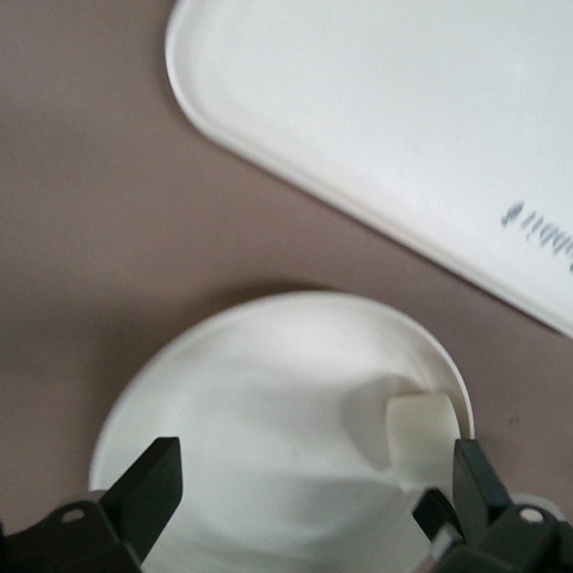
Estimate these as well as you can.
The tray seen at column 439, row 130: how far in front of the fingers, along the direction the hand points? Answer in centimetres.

approximately 8.4 centimetres

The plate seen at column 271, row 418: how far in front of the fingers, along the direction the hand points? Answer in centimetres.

approximately 8.3 centimetres

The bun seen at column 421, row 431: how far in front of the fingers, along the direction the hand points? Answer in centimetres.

approximately 8.6 centimetres

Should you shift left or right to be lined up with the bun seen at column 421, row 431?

right

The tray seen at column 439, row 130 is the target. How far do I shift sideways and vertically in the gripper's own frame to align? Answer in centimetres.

5.8 centimetres right, 13.8 centimetres up

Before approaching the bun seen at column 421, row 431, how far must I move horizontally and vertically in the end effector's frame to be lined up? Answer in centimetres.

5.1 centimetres right, 2.2 centimetres down

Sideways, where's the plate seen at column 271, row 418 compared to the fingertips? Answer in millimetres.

30 millimetres left

